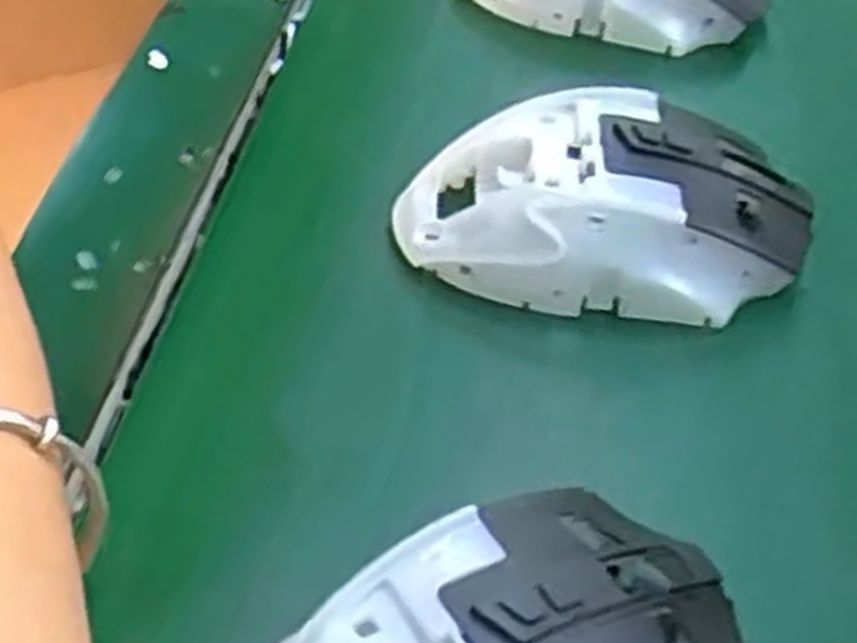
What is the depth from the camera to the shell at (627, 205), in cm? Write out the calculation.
Edge pixels: (391, 207), (811, 238)
Real size across the view ≈ 12.2 cm
Apparent size = √((811 − 391)² + (238 − 207)²) = 421 px
Focal length ≈ 1150 px
Distance from the camera = focal length × real size ÷ apparent size = 1150 × 12.2 ÷ 421 = 33.3 cm
